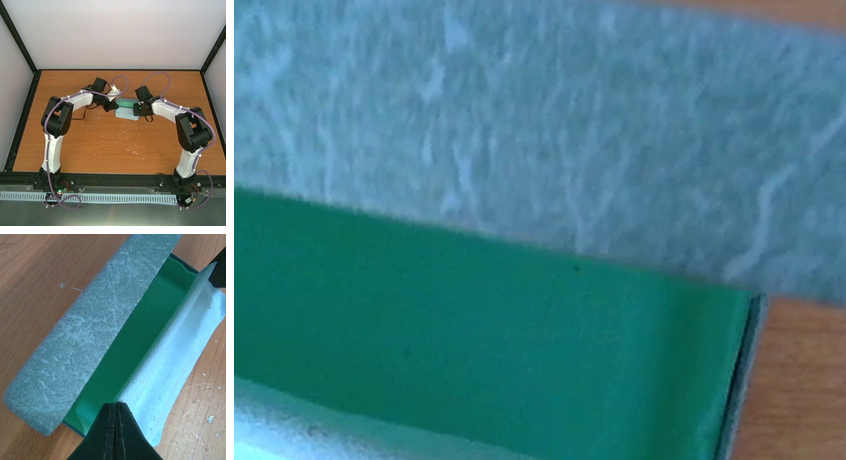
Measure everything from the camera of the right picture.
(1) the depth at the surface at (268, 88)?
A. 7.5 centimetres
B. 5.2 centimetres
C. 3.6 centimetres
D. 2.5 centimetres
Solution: B. 5.2 centimetres
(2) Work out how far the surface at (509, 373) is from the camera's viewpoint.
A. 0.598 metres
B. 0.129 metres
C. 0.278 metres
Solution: B. 0.129 metres
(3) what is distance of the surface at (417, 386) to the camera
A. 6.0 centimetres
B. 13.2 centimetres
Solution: B. 13.2 centimetres
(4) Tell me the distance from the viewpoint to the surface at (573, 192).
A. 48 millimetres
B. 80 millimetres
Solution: A. 48 millimetres
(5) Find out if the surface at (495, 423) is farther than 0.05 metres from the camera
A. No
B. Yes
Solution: B. Yes
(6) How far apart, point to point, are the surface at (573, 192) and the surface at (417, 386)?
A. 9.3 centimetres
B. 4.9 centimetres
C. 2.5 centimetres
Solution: A. 9.3 centimetres
